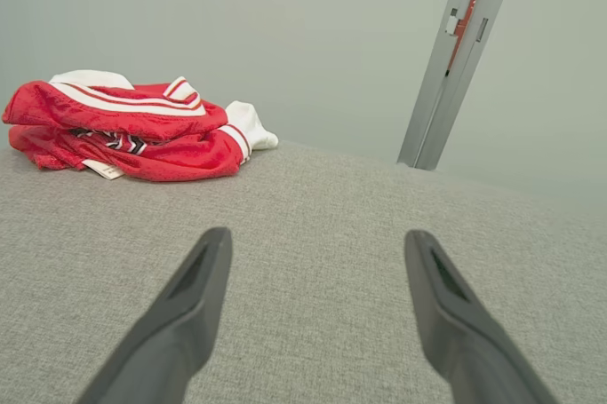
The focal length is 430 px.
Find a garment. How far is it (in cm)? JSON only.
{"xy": [81, 116], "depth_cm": 33.3}
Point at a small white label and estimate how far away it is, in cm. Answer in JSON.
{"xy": [101, 168], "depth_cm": 34.5}
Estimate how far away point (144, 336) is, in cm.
7.4
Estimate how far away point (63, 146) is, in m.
0.35
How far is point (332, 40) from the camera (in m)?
0.70
